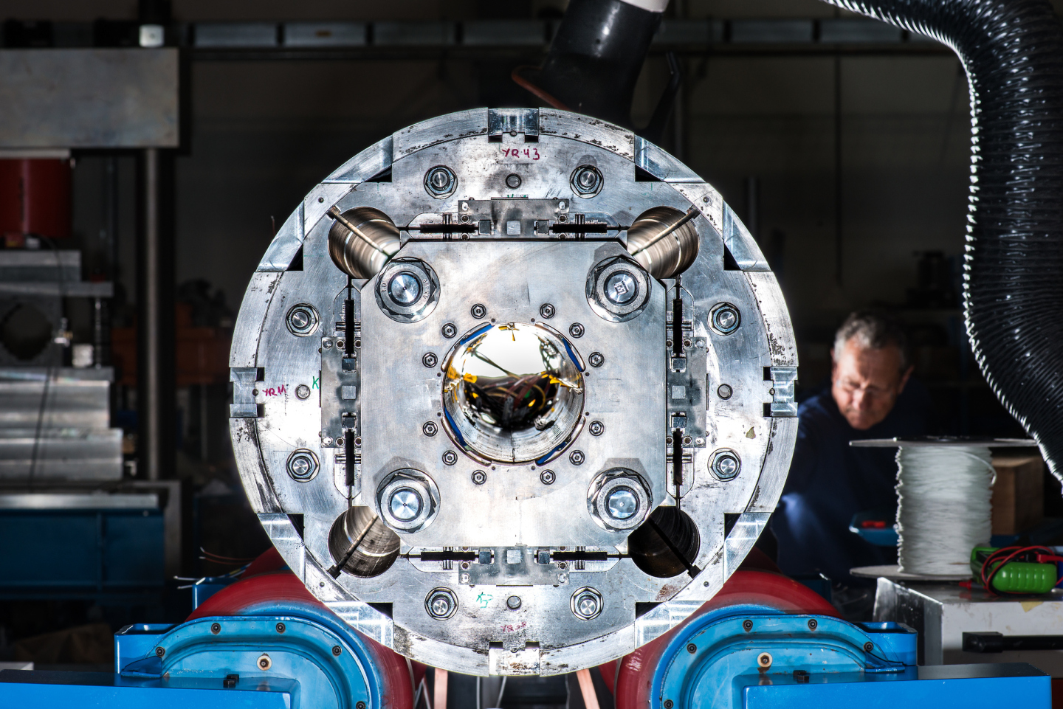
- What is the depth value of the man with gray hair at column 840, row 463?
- Around 274.7cm
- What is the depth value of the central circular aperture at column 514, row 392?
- Around 181.5cm
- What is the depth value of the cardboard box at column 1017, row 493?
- Around 250.6cm
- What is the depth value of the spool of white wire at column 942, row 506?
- Around 194.7cm
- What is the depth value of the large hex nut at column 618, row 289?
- Around 156.3cm
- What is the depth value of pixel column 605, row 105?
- Around 191.0cm
